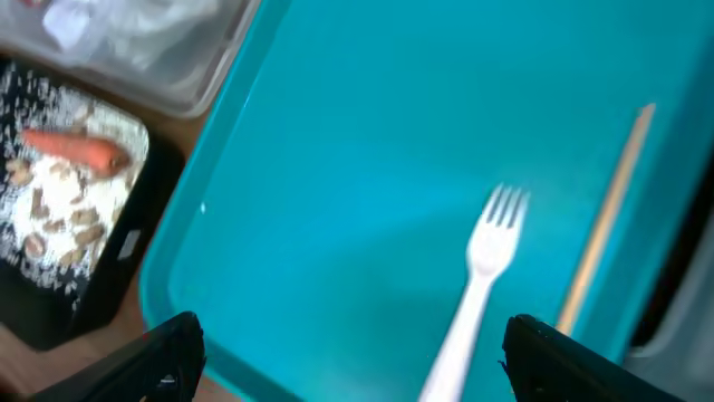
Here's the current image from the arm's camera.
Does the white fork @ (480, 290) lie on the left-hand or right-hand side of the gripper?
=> Right.
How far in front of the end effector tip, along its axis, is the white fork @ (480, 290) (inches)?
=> Roughly 4.0 in.
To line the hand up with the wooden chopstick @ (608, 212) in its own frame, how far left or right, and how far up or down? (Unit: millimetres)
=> Right by 146 mm, down by 22 mm.
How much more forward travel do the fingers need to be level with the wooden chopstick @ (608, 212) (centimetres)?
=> Roughly 11.5 cm.
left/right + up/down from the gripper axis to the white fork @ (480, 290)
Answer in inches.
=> Right by 3.0 in, down by 2.7 in.
